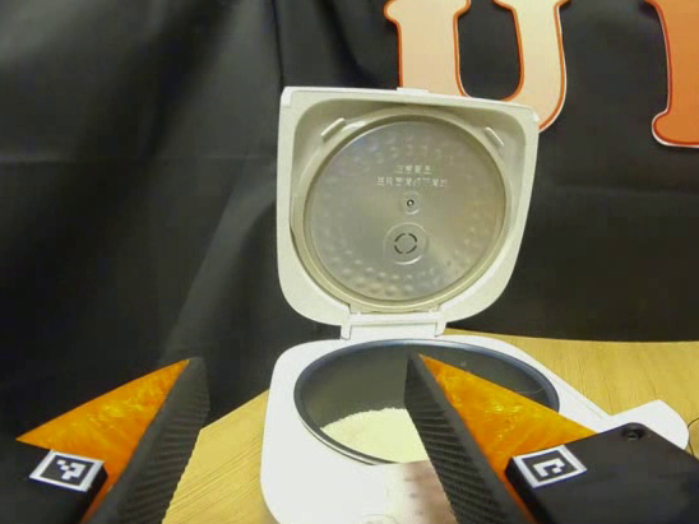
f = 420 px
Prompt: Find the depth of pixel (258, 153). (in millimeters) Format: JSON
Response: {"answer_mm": 848}

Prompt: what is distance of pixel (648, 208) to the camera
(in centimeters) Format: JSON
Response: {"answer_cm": 53.3}

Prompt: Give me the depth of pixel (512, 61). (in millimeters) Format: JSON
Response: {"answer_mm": 569}

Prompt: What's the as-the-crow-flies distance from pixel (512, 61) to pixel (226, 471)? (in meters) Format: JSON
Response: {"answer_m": 0.774}

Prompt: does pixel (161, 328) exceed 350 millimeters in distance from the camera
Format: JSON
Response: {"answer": true}

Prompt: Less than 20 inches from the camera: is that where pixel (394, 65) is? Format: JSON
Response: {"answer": false}

